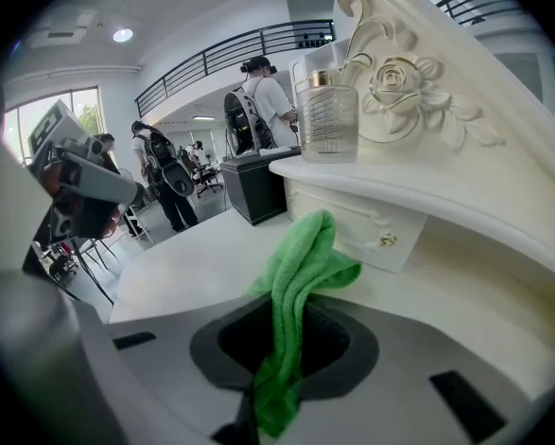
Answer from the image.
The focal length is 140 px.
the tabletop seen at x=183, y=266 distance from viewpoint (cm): 17.6
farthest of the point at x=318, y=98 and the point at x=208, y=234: point at x=208, y=234
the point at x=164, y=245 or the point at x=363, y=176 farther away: point at x=164, y=245
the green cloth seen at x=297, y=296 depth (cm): 8.6
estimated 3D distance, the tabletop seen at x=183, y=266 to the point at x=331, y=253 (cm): 19.1
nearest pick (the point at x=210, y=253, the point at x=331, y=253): point at x=331, y=253
